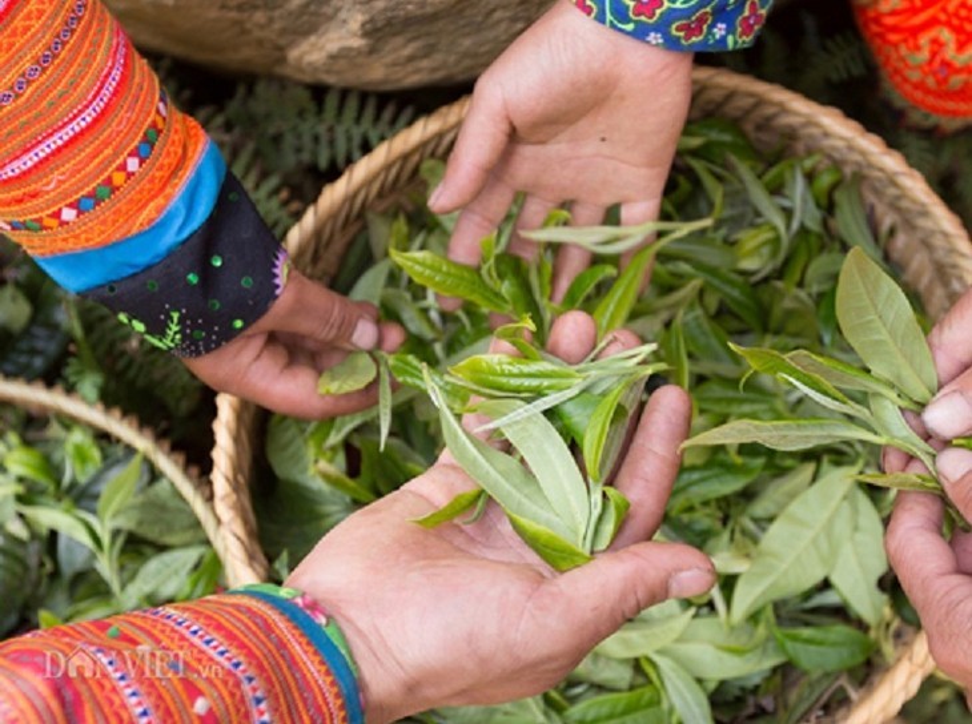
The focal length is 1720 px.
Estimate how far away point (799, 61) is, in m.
1.03
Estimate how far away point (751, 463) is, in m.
0.87
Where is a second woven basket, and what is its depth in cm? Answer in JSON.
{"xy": [714, 95], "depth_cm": 93.2}
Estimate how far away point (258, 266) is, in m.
0.80
